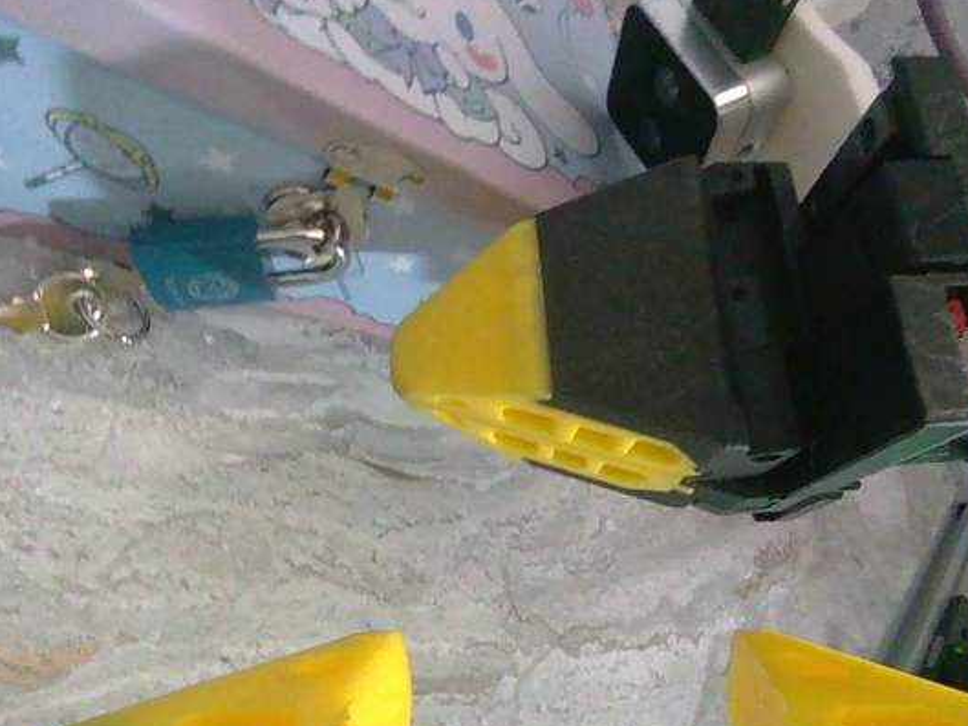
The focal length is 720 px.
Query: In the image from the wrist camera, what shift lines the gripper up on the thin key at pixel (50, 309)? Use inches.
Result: 4.3 to the left / 1.0 up
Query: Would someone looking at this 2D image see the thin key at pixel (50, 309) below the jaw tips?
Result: no
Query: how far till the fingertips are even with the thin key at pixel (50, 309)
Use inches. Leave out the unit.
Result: 2.9
